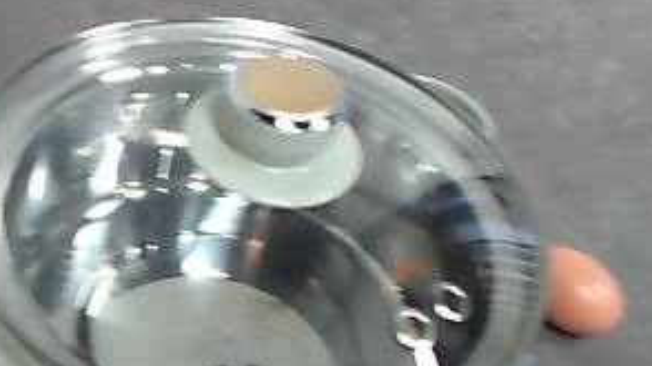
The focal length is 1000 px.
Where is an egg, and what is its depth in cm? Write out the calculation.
Position in the image: (582, 307)
Opposite edges: (584, 336), (587, 254)
Size in pixels = sqrt((587 - 584)**2 + (336 - 254)**2) = 82 px
Physical size ~ 4.6 cm
Depth = focal length * physical size / size in pixels = 1000 * 4.6 / 82 = 56.1 cm
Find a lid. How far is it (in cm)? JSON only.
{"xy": [222, 258], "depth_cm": 52.7}
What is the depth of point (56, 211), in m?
0.44
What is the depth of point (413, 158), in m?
0.48
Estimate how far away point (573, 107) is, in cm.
73.7
